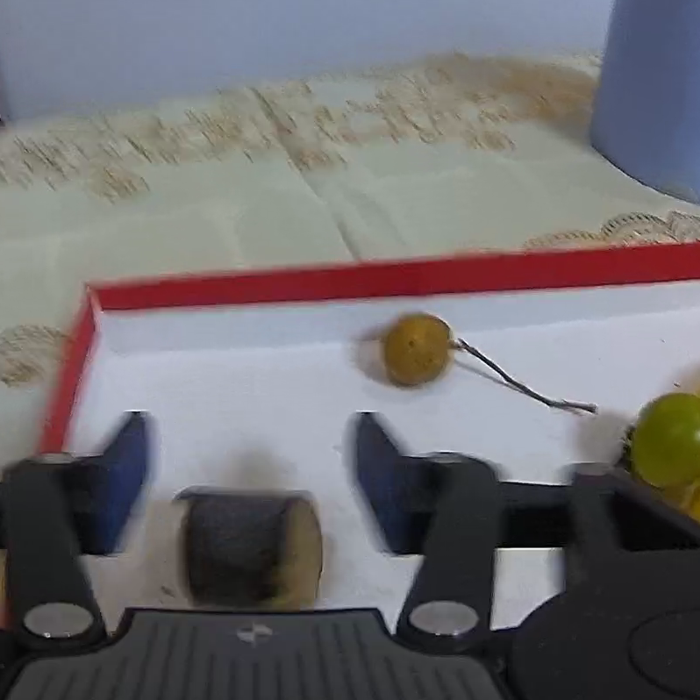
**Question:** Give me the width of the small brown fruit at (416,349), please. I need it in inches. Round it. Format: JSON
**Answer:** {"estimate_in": 1}

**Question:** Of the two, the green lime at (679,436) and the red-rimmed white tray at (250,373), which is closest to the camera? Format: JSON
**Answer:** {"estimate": "green lime"}

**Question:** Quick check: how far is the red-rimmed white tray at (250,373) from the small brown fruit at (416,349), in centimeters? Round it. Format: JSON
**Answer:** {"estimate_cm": 6}

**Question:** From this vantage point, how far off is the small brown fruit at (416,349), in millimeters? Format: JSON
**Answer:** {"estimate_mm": 227}

